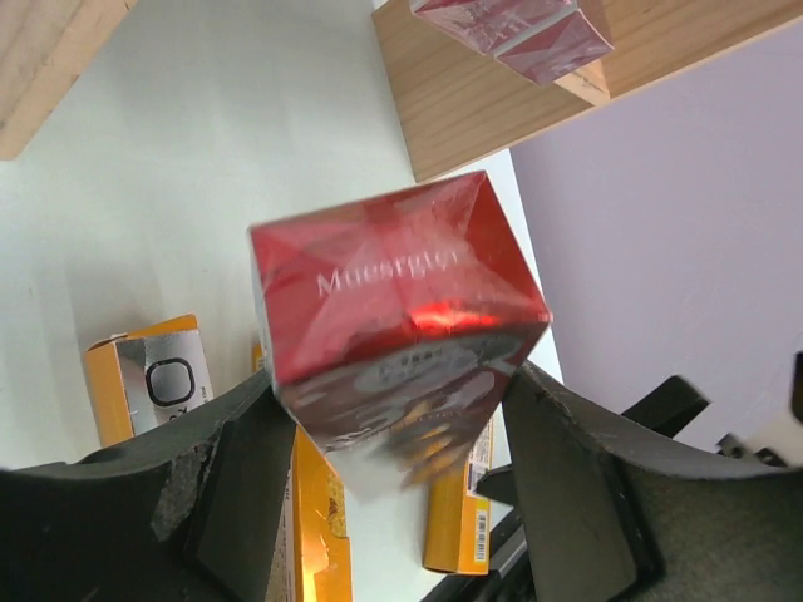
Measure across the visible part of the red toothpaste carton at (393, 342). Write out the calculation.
Actual span ~ 5.5 cm
Edge pixels: (269, 373), (545, 306)
Span in pixels = sqrt((545 - 269)**2 + (373 - 306)**2) = 284 px
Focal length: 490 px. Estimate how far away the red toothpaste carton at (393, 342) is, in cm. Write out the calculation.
Distance from the camera = focal length * actual span / span in pixels = 490 * 5.5 / 284 = 9.5 cm
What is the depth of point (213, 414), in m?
0.10
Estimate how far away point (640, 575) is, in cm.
6.6
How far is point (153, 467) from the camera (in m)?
0.07
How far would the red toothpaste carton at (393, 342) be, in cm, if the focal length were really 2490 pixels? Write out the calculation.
Distance from the camera = focal length * actual span / span in pixels = 2490 * 5.5 / 284 = 48.2 cm
